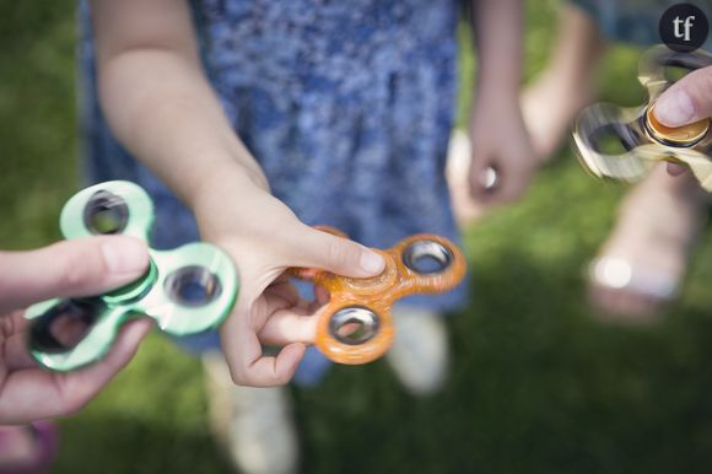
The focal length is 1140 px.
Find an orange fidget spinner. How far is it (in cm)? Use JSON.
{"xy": [378, 294], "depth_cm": 45.2}
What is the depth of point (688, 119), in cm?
44.5
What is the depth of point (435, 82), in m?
0.59
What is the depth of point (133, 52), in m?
0.51
